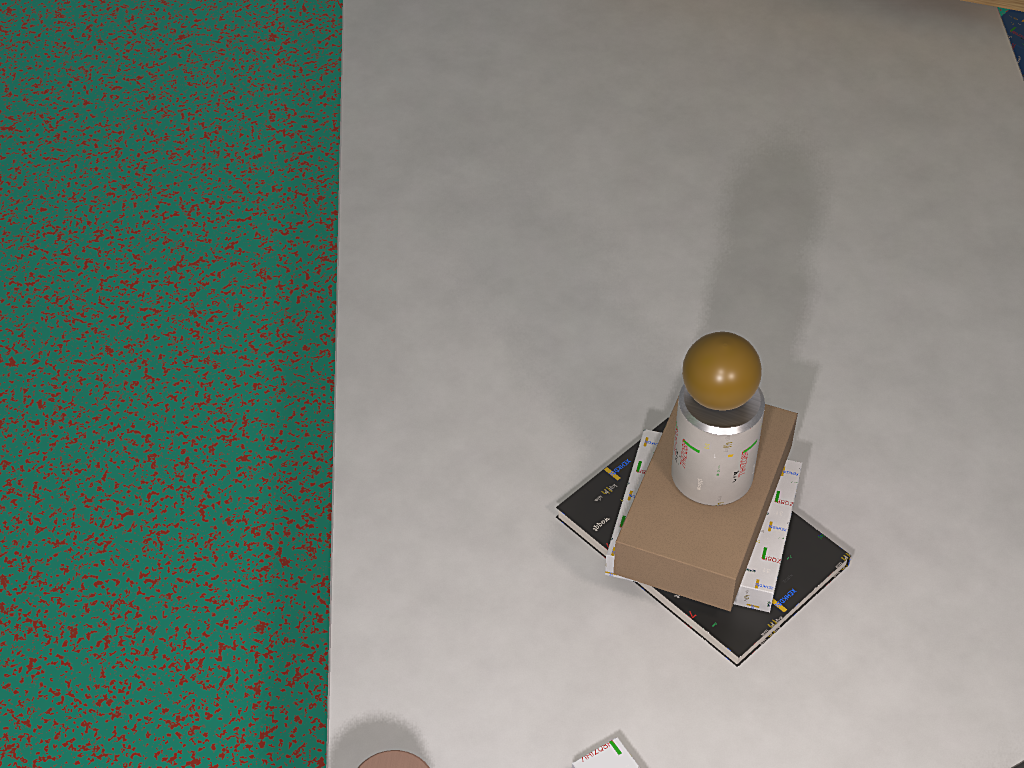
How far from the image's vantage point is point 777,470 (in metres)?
1.596

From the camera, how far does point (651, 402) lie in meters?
1.770

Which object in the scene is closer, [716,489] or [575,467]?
[716,489]

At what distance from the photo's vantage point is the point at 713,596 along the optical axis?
5.059 feet

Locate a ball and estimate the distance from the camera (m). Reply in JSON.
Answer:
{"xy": [722, 371], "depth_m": 1.441}

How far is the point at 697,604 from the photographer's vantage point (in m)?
1.594

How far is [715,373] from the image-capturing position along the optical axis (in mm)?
1442

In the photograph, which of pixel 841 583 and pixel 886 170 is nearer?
pixel 841 583

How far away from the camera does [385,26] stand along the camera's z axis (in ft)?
7.088

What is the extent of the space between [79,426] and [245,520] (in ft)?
1.043

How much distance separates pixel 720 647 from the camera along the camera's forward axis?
1577 millimetres

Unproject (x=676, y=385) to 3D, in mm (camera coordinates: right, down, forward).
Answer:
(168, 2, 1784)

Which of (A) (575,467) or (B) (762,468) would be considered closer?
(B) (762,468)

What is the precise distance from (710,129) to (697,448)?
64.1cm

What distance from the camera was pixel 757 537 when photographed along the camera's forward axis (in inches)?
62.81

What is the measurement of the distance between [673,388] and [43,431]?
1.200m

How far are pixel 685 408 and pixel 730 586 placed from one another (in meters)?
0.164

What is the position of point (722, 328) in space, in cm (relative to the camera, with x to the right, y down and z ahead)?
(22.1, -5.8, 183.3)
